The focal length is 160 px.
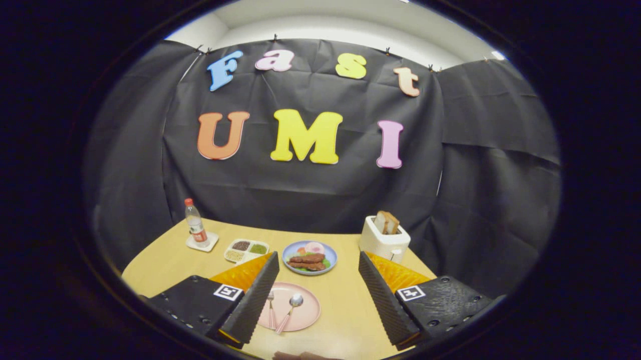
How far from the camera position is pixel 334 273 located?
48.3 centimetres

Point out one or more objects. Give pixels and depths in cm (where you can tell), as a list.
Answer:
- fork (271, 311)
- table (345, 305)
- divided tray (245, 250): 50.7 cm
- coaster (213, 241): 50.0 cm
- pink plate (300, 315)

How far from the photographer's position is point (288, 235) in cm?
69.7

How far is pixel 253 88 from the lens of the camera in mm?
672

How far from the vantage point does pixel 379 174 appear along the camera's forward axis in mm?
851

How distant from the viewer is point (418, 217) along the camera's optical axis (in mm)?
918

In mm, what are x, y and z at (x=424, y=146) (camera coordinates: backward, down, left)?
(-843, -269, -625)

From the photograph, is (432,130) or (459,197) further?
(432,130)

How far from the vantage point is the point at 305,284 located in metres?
0.42

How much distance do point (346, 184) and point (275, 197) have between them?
375 millimetres

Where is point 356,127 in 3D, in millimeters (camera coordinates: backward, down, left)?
(-799, -341, -169)

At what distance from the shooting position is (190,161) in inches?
26.42

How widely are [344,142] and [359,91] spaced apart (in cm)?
37.9

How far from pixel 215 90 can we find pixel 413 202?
1.47 metres

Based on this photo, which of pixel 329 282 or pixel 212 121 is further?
pixel 212 121

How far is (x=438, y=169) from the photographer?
2.789 ft

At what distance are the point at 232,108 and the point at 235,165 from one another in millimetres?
367

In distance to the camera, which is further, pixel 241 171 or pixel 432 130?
pixel 432 130
